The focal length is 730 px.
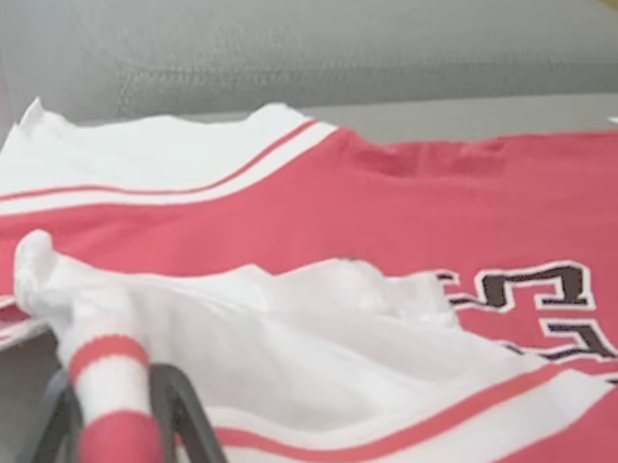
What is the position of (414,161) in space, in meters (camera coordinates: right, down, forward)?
(0.041, -0.028, 0.328)

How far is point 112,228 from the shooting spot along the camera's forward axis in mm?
243

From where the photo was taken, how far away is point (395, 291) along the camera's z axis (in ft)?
0.753

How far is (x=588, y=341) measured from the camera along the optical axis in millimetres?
240

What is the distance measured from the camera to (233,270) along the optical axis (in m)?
0.233

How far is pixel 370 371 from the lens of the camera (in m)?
0.185

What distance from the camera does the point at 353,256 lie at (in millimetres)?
253

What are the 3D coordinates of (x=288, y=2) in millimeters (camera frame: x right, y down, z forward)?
(-21, -187, 641)

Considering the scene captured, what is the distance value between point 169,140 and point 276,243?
0.085 meters

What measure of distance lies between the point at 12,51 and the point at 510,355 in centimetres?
81.4

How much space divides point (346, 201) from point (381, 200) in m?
0.015

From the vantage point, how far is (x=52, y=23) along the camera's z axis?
0.665 metres

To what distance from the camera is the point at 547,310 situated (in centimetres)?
25.1

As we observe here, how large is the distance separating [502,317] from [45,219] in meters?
0.148

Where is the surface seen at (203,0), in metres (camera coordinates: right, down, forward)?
(-0.088, -0.188, 0.620)

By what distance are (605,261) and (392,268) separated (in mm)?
81

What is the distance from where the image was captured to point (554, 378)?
0.644 feet
